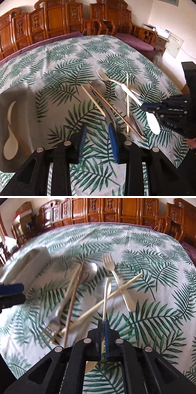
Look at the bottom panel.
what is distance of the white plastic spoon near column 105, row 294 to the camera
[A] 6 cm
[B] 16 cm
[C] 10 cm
[B] 16 cm

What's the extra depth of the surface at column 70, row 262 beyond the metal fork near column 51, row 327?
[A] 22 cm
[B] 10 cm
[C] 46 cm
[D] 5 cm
[B] 10 cm

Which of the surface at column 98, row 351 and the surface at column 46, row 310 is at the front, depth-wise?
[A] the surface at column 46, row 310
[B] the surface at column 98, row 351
[B] the surface at column 98, row 351

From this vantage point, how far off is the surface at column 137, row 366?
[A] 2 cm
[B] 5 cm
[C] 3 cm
[B] 5 cm

